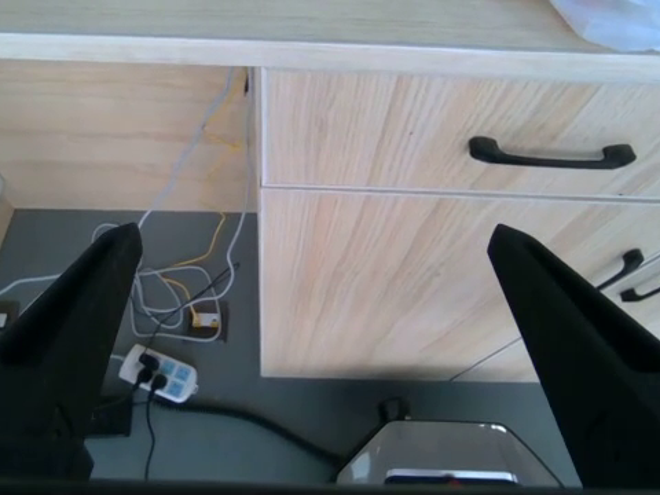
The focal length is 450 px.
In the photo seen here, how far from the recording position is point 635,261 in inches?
21.08

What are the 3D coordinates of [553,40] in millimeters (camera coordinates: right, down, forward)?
(134, -126, 296)

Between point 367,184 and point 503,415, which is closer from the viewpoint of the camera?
point 367,184

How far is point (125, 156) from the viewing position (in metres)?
0.984

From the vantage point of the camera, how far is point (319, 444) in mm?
993

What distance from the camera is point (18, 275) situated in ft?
3.420

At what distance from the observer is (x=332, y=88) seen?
30.4cm

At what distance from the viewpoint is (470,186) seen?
1.355 feet

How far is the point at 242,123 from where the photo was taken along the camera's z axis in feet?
3.056

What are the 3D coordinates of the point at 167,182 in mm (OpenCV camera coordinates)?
(-389, -156, 1066)

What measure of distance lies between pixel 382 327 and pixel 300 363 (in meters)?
0.248

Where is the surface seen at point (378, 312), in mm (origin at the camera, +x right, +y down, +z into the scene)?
(68, 94, 674)

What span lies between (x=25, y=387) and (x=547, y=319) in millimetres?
105

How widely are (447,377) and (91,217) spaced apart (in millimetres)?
947

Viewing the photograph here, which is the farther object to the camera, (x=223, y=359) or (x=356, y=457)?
(x=223, y=359)

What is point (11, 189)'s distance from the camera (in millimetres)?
1061

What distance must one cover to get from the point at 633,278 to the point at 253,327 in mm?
740

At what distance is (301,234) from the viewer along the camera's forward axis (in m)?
0.466

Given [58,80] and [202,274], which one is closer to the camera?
[58,80]

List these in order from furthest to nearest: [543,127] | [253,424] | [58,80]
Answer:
[253,424] > [58,80] > [543,127]

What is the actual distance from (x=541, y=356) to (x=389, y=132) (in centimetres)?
25.8

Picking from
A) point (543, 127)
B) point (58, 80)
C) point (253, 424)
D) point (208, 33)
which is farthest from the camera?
point (253, 424)

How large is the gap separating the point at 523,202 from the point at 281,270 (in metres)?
0.259
